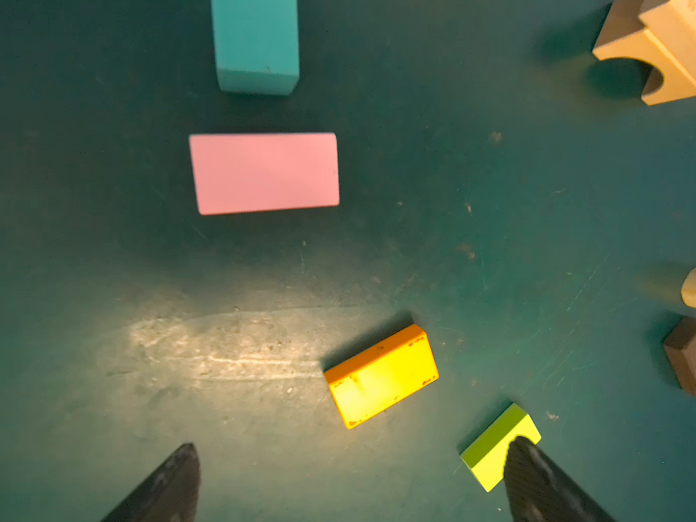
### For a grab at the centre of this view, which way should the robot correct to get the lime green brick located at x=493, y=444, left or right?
right

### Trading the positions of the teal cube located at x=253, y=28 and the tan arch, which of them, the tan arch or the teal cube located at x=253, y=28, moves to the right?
the teal cube

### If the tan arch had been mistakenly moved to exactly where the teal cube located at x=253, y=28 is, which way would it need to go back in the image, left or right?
right

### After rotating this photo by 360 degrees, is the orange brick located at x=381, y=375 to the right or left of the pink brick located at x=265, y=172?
right

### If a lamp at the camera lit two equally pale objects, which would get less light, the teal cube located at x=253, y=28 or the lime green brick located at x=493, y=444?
the lime green brick

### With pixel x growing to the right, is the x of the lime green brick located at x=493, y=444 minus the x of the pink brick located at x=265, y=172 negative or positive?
positive

